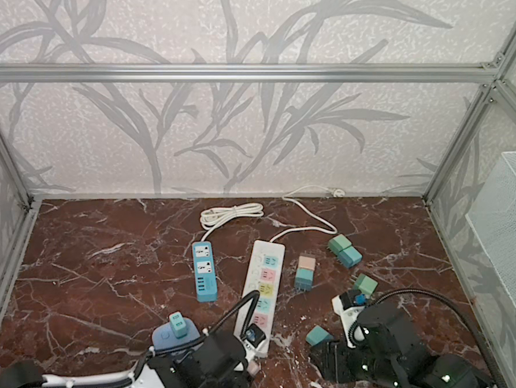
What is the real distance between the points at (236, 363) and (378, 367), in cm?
21.2
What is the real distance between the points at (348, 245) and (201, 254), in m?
0.385
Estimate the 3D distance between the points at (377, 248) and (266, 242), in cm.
30.2
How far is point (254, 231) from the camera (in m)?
1.174
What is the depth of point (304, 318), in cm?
100.2
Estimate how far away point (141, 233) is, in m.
1.166
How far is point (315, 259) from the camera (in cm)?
108.6
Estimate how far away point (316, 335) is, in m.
0.952
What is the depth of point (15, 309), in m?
1.016
